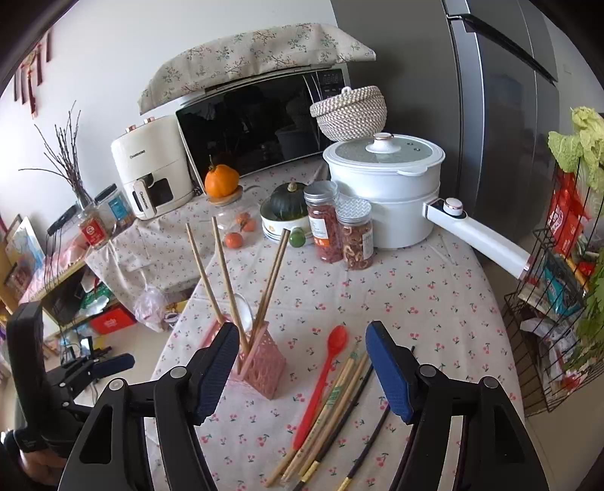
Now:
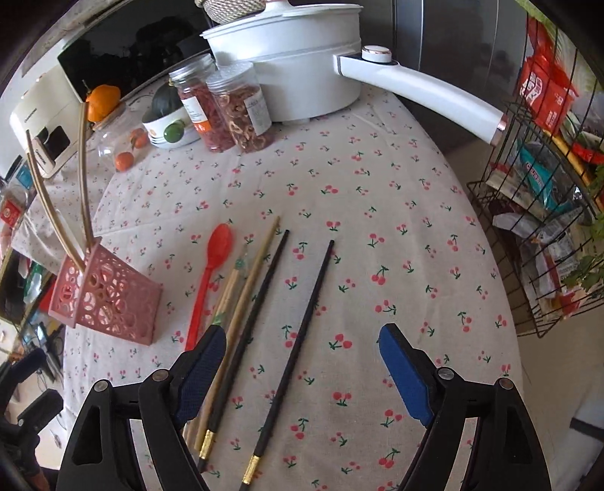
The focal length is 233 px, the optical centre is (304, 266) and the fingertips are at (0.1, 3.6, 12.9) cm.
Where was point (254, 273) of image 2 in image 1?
[363, 362]
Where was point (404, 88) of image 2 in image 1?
[469, 238]
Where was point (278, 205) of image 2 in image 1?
[379, 318]
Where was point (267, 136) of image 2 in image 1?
[369, 260]
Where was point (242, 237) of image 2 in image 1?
[353, 337]
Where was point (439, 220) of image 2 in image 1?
[479, 333]
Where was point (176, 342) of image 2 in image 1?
[297, 401]
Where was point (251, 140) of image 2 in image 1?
[358, 261]
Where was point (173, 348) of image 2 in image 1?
[294, 406]
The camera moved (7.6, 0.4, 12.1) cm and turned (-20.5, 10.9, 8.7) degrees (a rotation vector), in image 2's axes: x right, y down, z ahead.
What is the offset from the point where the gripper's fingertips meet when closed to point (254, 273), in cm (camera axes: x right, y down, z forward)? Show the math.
Match in image 1: (363, 362)
Lens distortion: too large to triangulate
Depth ≈ 20.5 cm
Right of the camera = (x − centre x) × depth / focal length = (254 − 304) × 20.5 / 233 = -4.4 cm
Down from the camera = (y − centre y) × depth / focal length = (273 − 266) × 20.5 / 233 = 0.6 cm
Offset = (right, down, depth) − fingertips = (-4.4, 0.6, 20.5) − (0.1, 3.6, 12.9) = (-4.5, -3.0, 7.6) cm
Would the fingertips close on that exact spot? no
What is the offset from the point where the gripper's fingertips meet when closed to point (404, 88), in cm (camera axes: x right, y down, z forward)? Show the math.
Match in image 1: (469, 238)
Lens distortion: too large to triangulate
Depth ≈ 17.6 cm
Right of the camera ≈ 10.6 cm
Down from the camera ≈ -18.9 cm
Offset = (right, down, depth) − fingertips = (10.6, -18.9, 17.6) − (0.1, 3.6, 12.9) = (10.5, -22.5, 4.7) cm
Would the fingertips close on that exact spot? no
